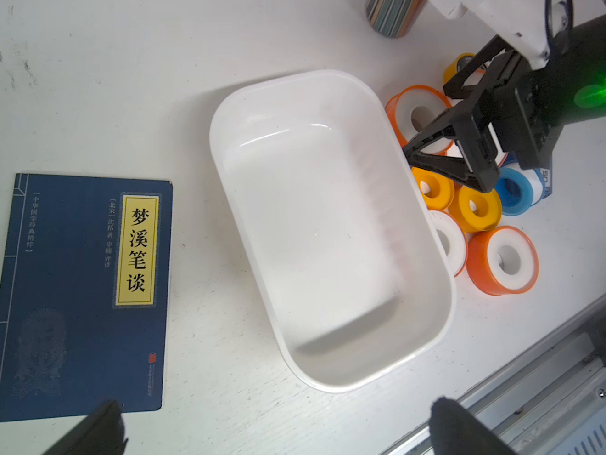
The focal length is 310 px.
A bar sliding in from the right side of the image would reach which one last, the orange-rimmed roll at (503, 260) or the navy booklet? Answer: the navy booklet
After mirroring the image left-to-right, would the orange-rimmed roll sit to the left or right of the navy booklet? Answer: left
